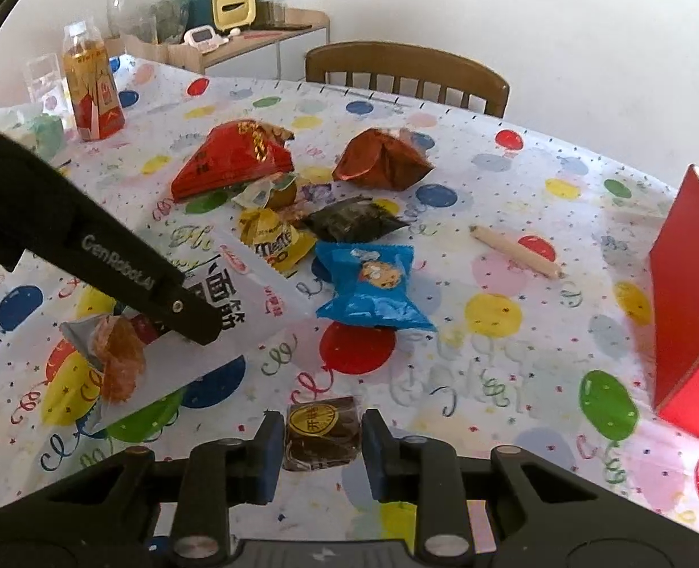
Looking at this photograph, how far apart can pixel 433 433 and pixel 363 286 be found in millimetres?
90

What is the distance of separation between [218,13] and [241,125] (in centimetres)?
82.2

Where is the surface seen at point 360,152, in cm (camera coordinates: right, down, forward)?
(1.0, -11.6, 36.6)

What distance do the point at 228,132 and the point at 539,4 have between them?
1.021 metres

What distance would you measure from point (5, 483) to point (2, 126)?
1.435ft

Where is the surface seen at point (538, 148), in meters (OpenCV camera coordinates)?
(0.247, -0.180, 0.501)

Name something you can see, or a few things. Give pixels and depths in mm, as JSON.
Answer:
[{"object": "white snack packet", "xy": [235, 304], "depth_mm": 208}, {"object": "tabletop", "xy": [440, 372], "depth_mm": 244}, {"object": "small brown wrapped snack", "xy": [323, 429], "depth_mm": 138}]

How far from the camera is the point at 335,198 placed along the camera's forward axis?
36.7 cm

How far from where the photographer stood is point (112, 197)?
382 millimetres

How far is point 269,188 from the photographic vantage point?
329 millimetres

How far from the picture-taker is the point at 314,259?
0.315m

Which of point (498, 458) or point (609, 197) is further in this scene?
point (609, 197)

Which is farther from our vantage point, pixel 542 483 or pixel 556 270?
pixel 556 270

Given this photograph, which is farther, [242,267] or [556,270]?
[556,270]

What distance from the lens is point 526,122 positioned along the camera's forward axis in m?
1.116

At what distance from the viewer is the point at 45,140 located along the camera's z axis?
1.327 ft

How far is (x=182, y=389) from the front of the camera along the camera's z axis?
226 mm

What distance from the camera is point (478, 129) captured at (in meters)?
0.527
